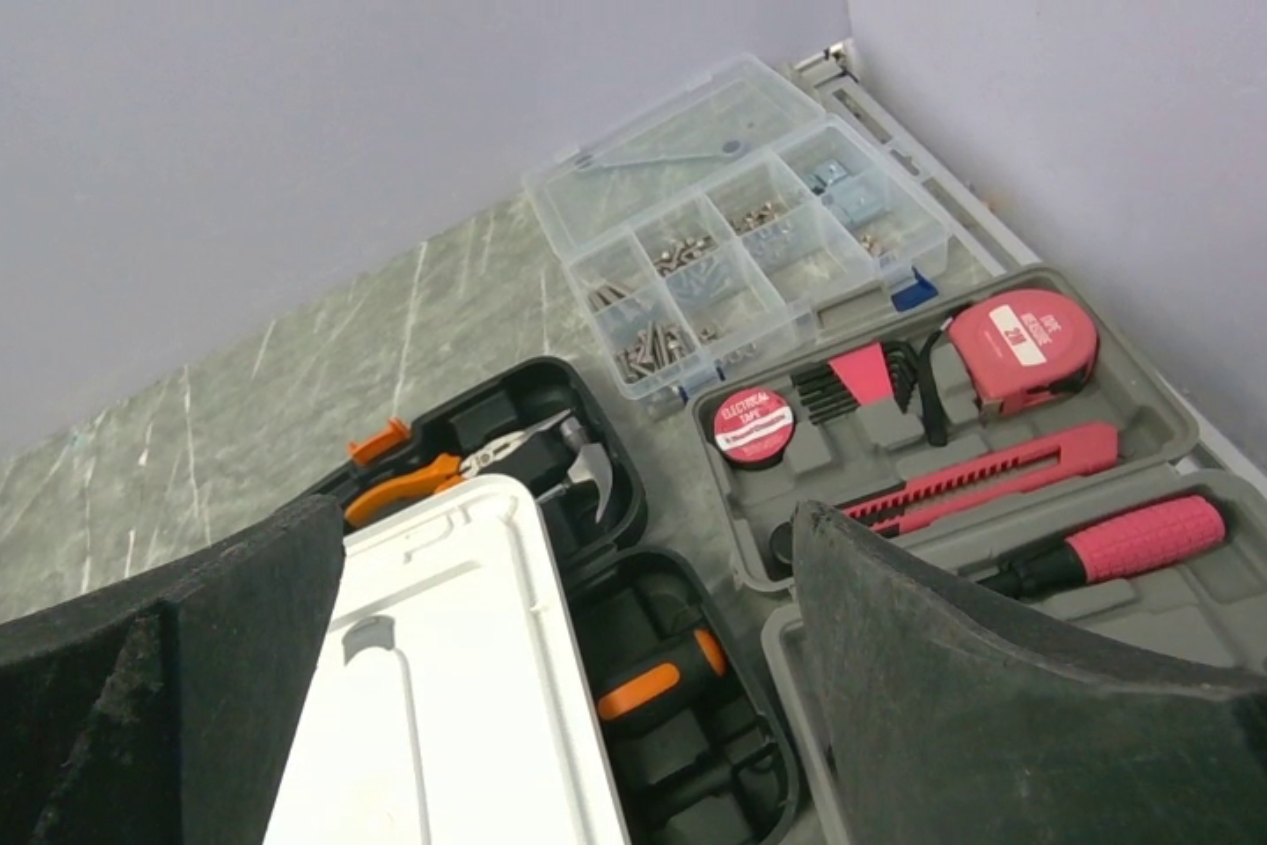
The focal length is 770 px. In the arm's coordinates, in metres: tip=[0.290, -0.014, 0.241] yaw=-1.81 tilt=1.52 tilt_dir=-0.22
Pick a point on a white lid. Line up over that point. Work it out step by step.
White lid: at (446, 752)
Going straight down, the gripper lands at: (776, 760)
Gap right in the image ≈ -0.144 m
Gap up in the image ≈ 0.012 m
Image right, in the arm's axes = (cos(yaw), sin(yaw)) = (cos(-1.81), sin(-1.81)) = (-0.237, -0.972)
Image up, in the arm's axes = (-sin(yaw), cos(yaw)) = (0.972, -0.237)
Move = gap right × image right + gap up × image up = -0.144 × (-0.237, -0.972) + 0.012 × (0.972, -0.237) = (0.046, 0.137) m
Target = tip + move = (0.290, -0.014) + (0.046, 0.137) = (0.336, 0.123) m
Length of the move = √(0.046² + 0.137²) = 0.145 m
Lined up before the move (within 0.02 m)? 0.145 ≥ 0.02, so no
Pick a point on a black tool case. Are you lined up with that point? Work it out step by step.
Black tool case: at (632, 588)
Going straight down, the gripper lands at: (776, 760)
Gap right in the image ≈ -0.060 m
Gap up in the image ≈ 0.086 m
Image right, in the arm's axes = (cos(yaw), sin(yaw)) = (cos(-1.81), sin(-1.81)) = (-0.237, -0.972)
Image up, in the arm's axes = (-sin(yaw), cos(yaw)) = (0.972, -0.237)
Move = gap right × image right + gap up × image up = -0.060 × (-0.237, -0.972) + 0.086 × (0.972, -0.237) = (0.098, 0.038) m
Target = tip + move = (0.290, -0.014) + (0.098, 0.038) = (0.388, 0.024) m
Length of the move = √(0.098² + 0.038²) = 0.105 m
Lined up (within 0.02 m)? 0.105 ≥ 0.02, so no
